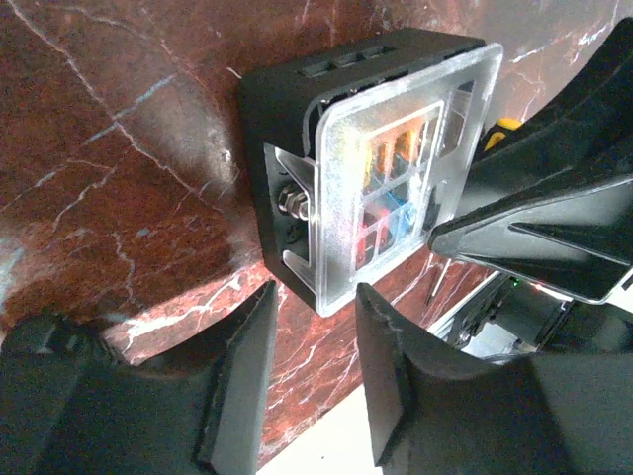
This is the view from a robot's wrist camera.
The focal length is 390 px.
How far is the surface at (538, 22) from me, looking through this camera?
0.228 m
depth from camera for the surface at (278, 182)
0.124 m
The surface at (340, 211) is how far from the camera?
0.119 m
